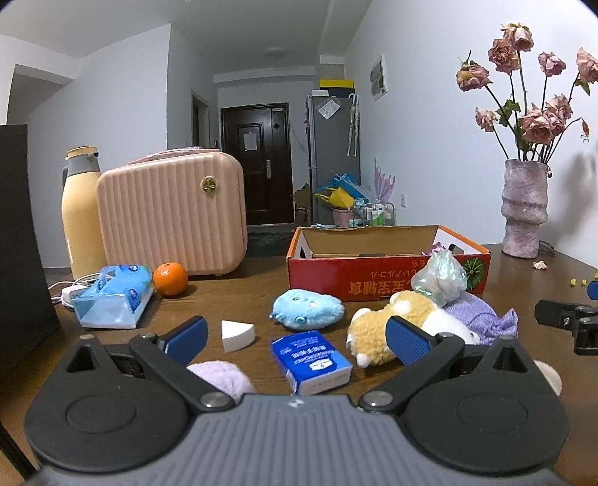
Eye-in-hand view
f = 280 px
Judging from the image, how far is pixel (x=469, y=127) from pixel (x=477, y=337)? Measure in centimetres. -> about 114.5 centimetres
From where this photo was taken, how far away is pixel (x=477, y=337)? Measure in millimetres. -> about 229 millimetres
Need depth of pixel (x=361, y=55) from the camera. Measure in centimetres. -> about 234.6 centimetres
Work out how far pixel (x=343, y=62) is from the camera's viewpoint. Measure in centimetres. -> about 313.3 centimetres
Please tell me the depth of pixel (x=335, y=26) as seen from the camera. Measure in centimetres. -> about 233.2 centimetres
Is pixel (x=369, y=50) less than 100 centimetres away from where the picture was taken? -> no
